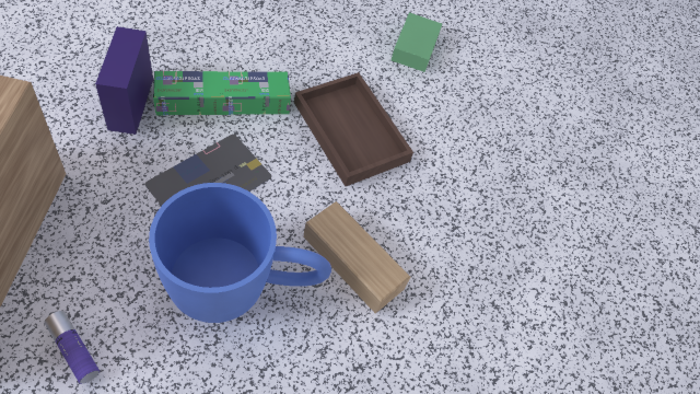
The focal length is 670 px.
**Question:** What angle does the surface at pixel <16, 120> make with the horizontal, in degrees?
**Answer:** About 90°

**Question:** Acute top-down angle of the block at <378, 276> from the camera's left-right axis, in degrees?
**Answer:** About 47°

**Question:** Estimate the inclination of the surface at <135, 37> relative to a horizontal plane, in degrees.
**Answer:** About 0°

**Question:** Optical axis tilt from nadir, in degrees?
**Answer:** About 33°

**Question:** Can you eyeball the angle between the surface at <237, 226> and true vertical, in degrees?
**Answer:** About 7°

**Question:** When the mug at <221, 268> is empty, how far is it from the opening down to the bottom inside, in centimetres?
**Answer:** About 6 centimetres

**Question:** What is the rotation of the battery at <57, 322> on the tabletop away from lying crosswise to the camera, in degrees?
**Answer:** About 52°

